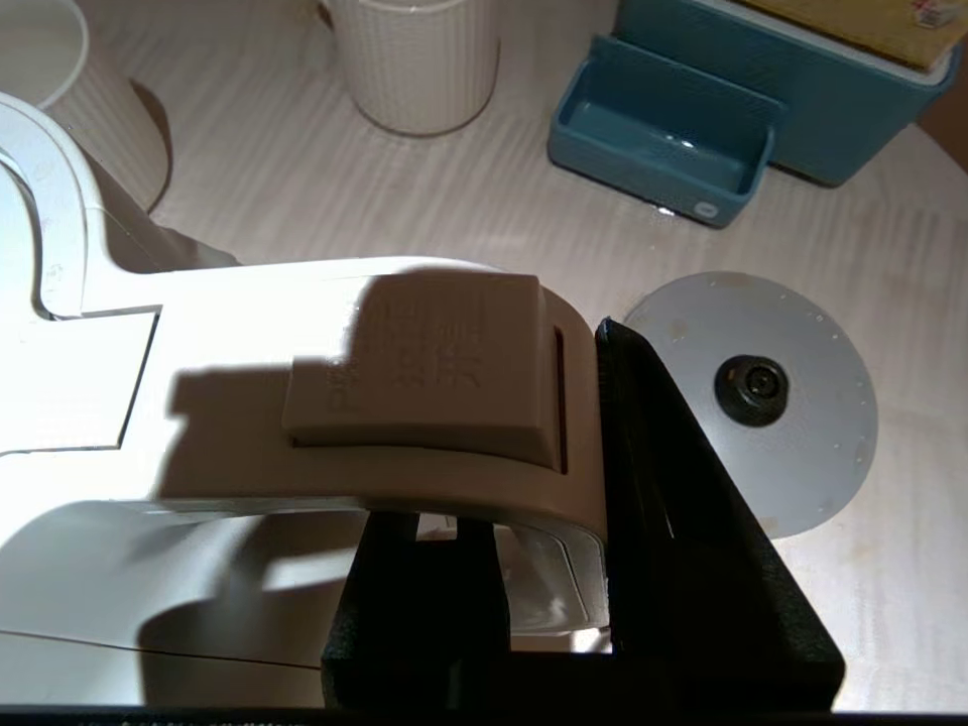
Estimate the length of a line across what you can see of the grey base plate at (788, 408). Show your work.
True span ≈ 13.8 cm
Opposite edges: (700, 274), (849, 499)
Span in the image = √((849 − 700)² + (499 − 274)²) = 270 px
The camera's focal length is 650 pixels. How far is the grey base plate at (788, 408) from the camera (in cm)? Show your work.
Depth = focal length × true span ÷ span in the image = 650 × 13.8 ÷ 270 = 33.2 cm
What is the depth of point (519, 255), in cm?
36.9
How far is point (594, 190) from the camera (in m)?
0.386
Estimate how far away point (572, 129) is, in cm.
36.4
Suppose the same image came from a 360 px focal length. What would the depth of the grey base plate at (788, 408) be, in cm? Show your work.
Depth = focal length × true span ÷ span in the image = 360 × 13.8 ÷ 270 = 18.4 cm
